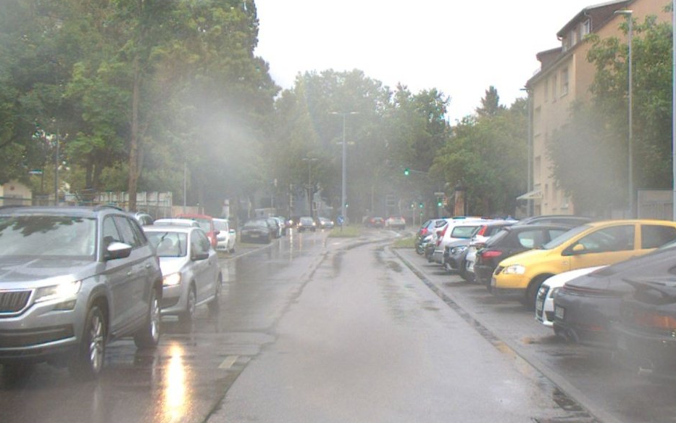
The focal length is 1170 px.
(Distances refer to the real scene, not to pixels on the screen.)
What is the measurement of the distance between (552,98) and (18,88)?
3065 centimetres

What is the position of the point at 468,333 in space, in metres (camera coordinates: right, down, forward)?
(1.82, 1.61, 16.27)

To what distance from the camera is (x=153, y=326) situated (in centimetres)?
1418

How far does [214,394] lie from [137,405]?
2.71ft

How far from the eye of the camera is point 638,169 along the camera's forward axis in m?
43.0

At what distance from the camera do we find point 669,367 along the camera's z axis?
386 inches

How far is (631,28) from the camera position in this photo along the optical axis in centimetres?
4488

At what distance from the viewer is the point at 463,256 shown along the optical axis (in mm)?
28309

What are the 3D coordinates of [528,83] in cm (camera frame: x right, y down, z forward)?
(1104, -705, 6741)

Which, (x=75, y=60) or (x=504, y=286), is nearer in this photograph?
(x=504, y=286)

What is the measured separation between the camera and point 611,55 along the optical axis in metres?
44.6

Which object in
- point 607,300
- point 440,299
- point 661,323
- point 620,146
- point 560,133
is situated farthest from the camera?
point 560,133

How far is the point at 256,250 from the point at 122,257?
56813 millimetres

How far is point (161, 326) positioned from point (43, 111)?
2041 centimetres

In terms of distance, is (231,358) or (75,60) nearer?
(231,358)

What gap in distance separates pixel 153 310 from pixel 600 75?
33195 mm

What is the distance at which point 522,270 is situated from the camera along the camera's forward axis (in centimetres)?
2006

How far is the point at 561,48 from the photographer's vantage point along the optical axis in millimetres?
63608

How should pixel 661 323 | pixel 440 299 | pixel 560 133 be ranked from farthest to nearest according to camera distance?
pixel 560 133
pixel 440 299
pixel 661 323

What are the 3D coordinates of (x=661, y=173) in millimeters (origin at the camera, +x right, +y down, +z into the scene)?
(11959, -1338, 42947)

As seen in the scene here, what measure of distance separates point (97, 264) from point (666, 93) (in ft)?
115

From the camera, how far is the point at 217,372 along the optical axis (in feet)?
38.0

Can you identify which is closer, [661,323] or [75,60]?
[661,323]
